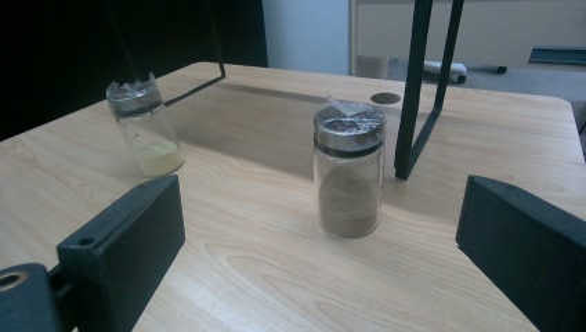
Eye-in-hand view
> Give me the depth of the surface at (133, 161). I need it in mm. A rough figure will do.
465 mm
> Estimate how far from the lens the surface at (496, 157) is. I need it in mm. A rough figure will do.
384 mm
> does the yellow-powder jar at (144, 127) sit closer to the lens than the brown-powder jar at (347, 173) does
True or false?
false
